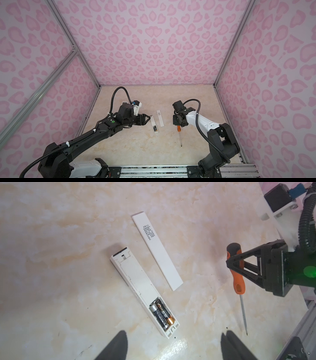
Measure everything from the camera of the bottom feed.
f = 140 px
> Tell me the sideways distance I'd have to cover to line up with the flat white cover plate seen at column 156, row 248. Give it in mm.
left 31
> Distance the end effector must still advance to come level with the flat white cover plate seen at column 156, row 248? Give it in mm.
193
